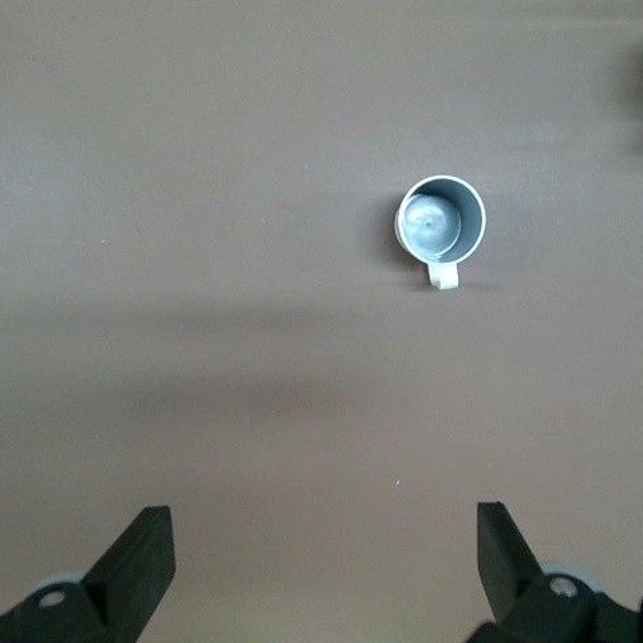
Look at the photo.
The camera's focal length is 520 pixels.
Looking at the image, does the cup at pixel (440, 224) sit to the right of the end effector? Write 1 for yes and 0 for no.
1

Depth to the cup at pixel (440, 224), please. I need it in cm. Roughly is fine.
Somewhere near 56 cm.

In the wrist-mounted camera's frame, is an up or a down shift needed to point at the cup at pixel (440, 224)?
Looks like up.

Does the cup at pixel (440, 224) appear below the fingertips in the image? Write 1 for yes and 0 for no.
0.

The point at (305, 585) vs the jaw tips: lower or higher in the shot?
In the shot, the point at (305, 585) appears lower than the jaw tips.

